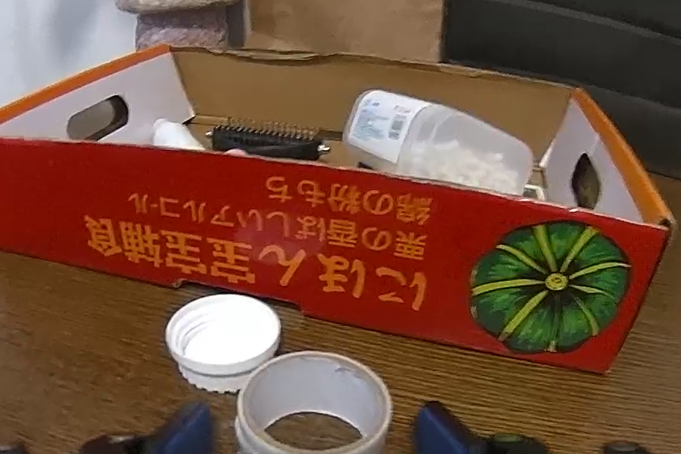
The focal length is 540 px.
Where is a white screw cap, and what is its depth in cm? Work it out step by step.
Pixel: (222, 338)
Edge pixels: (181, 374), (260, 300)
Span in pixels = √((260 − 181)² + (374 − 300)²) = 108 px
Real span ≈ 4.1 cm
Depth = focal length × real span ÷ span in pixels = 540 × 4.1 ÷ 108 = 20.5 cm
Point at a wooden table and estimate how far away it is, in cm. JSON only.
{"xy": [26, 377], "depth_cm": 18.8}
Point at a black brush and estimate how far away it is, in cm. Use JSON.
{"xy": [267, 141], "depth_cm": 35.1}
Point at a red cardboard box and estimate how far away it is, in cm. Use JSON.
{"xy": [314, 240], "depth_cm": 19.9}
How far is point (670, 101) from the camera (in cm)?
37.1
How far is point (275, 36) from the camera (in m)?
0.506
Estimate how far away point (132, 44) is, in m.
0.614
